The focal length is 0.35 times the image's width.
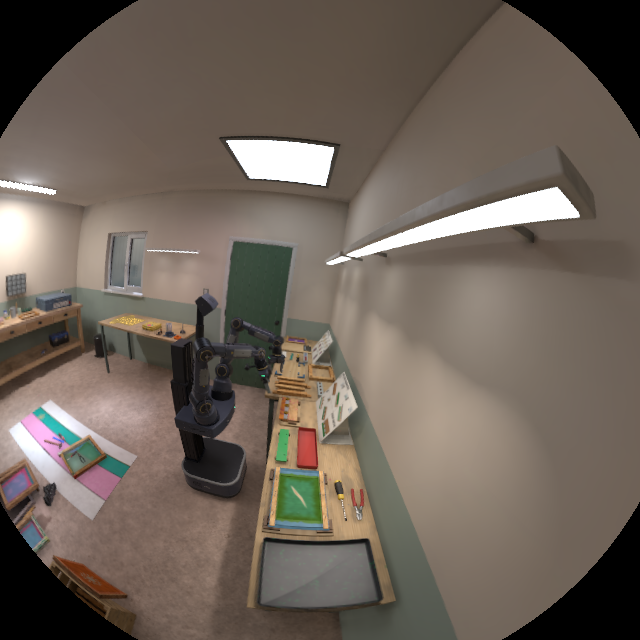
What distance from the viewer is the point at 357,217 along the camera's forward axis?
1.942 metres

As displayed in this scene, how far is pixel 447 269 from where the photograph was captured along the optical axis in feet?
1.808

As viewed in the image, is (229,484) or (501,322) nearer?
(501,322)

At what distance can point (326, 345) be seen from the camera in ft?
7.074

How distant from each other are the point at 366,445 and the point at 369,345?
52.5 centimetres

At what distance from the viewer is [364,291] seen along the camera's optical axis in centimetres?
142.4

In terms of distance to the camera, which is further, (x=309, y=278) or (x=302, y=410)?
(x=309, y=278)

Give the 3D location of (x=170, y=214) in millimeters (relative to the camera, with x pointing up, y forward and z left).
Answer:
(1496, 2399, 2121)

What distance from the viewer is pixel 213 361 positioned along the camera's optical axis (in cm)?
289.5

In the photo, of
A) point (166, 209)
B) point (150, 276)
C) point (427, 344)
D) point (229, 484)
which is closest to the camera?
point (427, 344)

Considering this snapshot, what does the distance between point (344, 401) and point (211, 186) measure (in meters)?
2.885

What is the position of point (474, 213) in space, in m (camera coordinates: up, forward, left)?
(0.150, 0.234, -0.217)

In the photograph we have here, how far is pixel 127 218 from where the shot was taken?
7.603 ft

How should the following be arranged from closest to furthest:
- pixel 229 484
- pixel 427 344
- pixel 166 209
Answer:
pixel 427 344 → pixel 229 484 → pixel 166 209

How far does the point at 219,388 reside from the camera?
1337mm

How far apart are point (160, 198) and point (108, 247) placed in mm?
1394

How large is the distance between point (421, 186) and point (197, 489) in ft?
7.588

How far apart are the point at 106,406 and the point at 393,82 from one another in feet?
12.166

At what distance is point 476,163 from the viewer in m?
0.382

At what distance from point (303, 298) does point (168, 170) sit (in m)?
2.296

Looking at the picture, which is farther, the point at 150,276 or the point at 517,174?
the point at 150,276

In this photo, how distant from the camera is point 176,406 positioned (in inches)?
46.12

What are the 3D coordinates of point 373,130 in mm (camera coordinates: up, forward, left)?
(1175, 994, -332)
